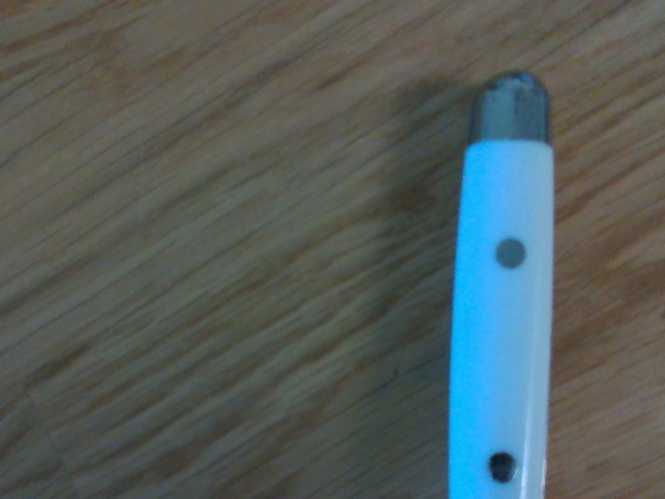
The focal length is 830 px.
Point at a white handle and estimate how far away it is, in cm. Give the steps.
Location: (501, 372)
Endpoints: (449, 364), (549, 369)
Apparent size = √((549 - 449)² + (369 - 364)²) = 100 px
True size ≈ 1.5 cm
Distance from the camera = focal length × true size / apparent size = 830 × 1.5 / 100 = 12.4 cm
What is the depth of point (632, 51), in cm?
15.1
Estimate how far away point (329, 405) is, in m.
0.15
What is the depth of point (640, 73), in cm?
15.1
